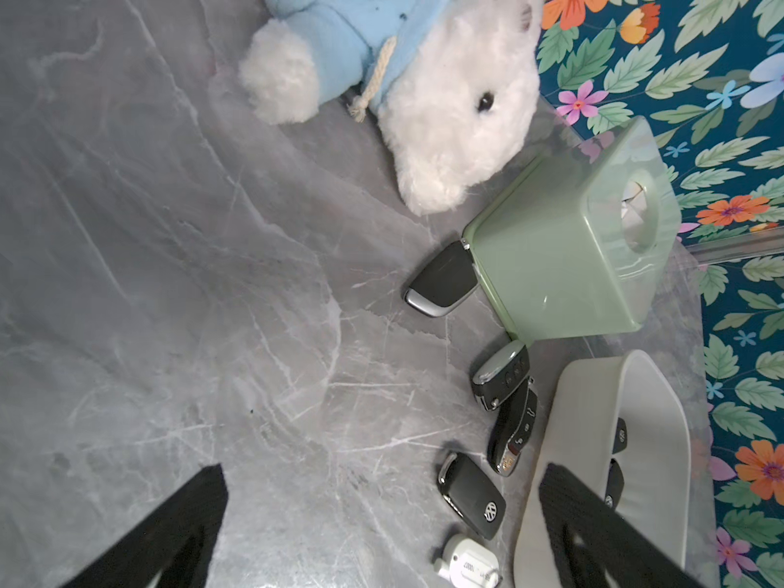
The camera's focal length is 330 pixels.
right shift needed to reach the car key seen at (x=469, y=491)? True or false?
true
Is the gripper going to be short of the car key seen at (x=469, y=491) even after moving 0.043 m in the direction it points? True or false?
true
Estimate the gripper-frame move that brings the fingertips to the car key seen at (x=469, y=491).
right by 0.057 m; down by 0.137 m; forward by 0.090 m
